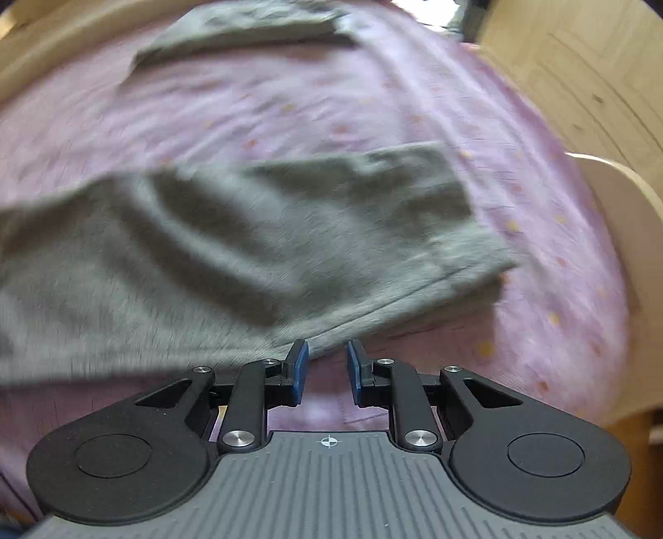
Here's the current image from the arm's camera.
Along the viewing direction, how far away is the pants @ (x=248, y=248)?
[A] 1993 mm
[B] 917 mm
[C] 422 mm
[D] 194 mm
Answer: [D]
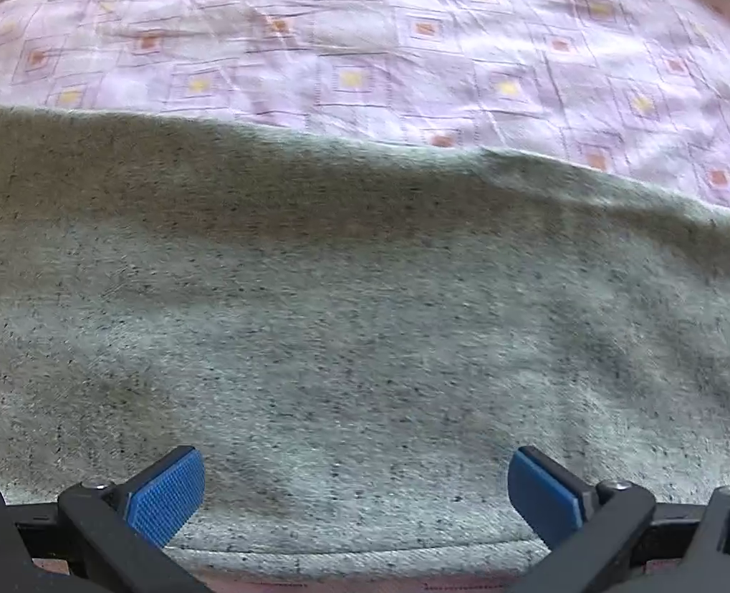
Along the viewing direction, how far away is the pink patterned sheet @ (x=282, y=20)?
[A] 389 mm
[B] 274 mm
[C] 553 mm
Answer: [B]
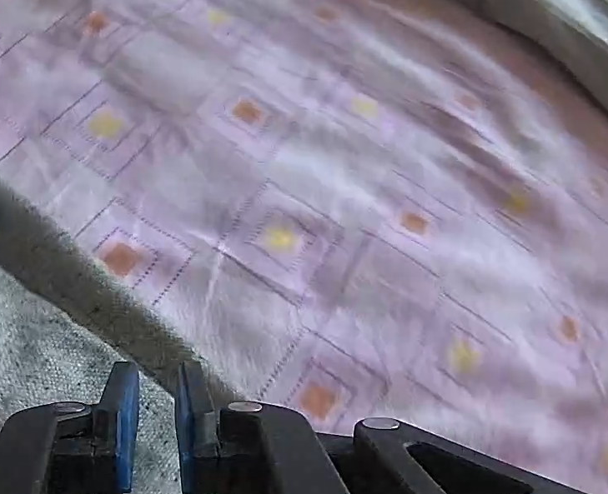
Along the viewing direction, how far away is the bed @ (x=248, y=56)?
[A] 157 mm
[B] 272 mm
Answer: [B]
